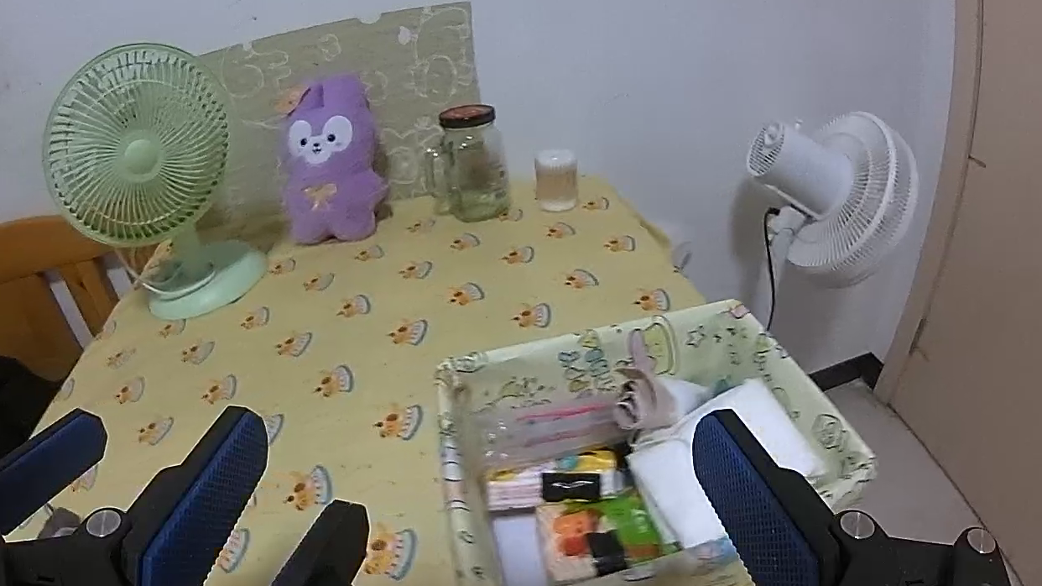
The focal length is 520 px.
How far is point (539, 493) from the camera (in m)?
0.261
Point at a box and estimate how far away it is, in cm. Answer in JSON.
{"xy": [717, 345], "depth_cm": 30.5}
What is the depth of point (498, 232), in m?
0.634
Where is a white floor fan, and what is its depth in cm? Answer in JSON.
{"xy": [848, 185], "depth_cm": 61.8}
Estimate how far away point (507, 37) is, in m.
0.677
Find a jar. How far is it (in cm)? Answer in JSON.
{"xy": [466, 167], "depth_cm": 64.2}
